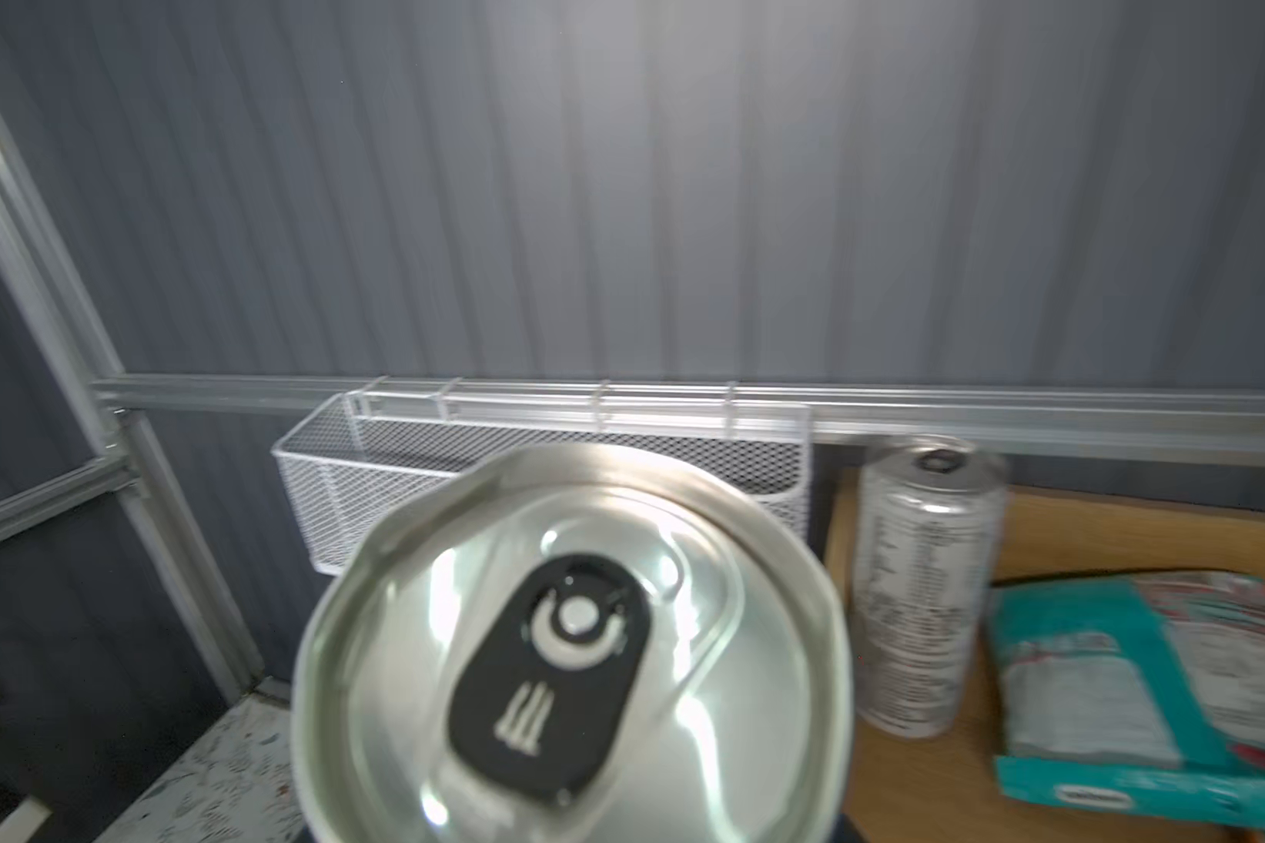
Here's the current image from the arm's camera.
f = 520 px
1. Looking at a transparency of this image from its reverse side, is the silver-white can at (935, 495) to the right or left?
left
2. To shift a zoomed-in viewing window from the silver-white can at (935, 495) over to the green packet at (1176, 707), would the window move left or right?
right
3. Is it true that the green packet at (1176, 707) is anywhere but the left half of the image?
yes
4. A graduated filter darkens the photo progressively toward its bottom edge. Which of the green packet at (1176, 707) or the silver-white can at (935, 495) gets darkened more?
the green packet
